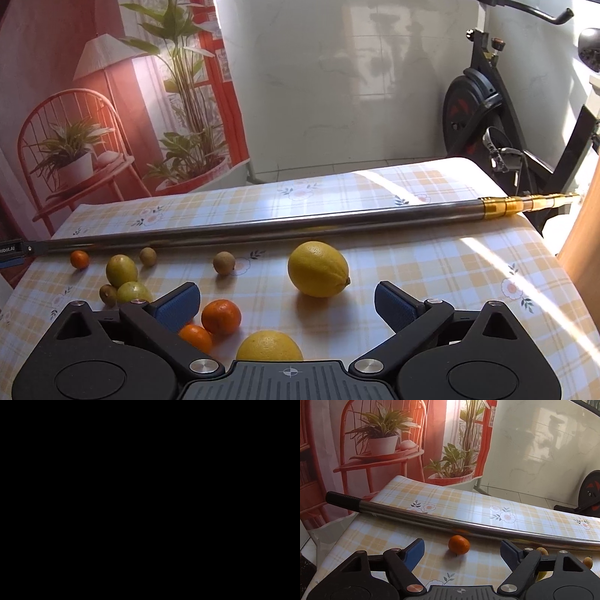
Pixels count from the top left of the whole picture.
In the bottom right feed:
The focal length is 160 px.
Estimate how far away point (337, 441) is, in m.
0.47
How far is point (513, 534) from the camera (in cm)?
29.3
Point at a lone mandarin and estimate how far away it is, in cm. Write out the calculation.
Location: (459, 544)
Edge pixels: (449, 540), (468, 550)
Span in the image = √((468 - 449)² + (550 - 540)²) = 21 px
True span ≈ 3.7 cm
Depth = focal length × true span / span in the image = 160 × 3.7 / 21 = 28.2 cm
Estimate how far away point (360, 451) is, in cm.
57.2
